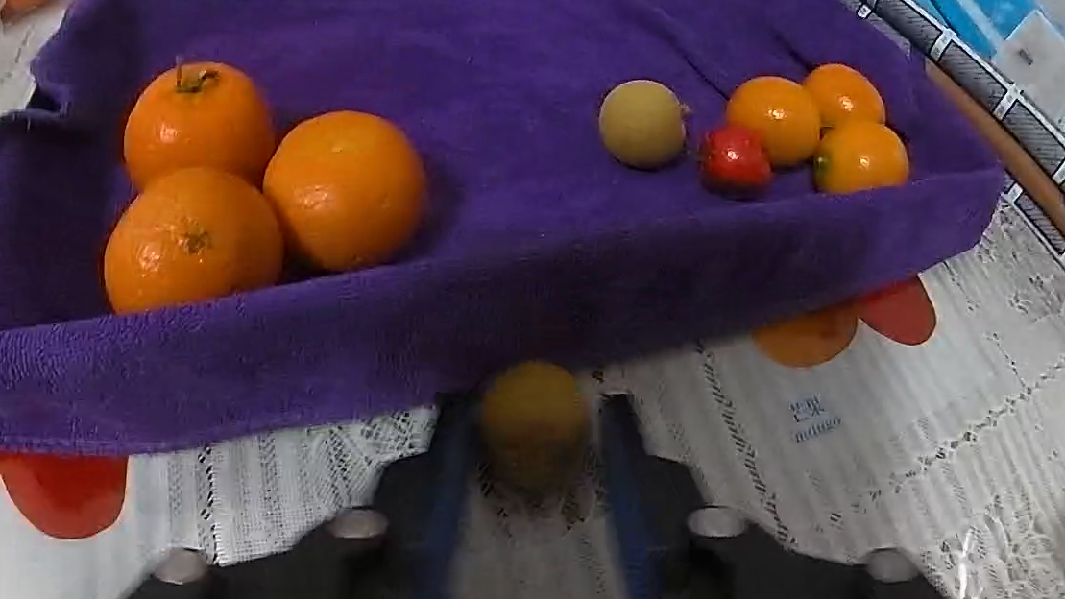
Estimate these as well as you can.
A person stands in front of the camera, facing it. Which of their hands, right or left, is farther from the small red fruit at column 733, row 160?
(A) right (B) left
A
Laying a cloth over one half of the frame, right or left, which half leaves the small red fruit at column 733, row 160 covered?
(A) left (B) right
B
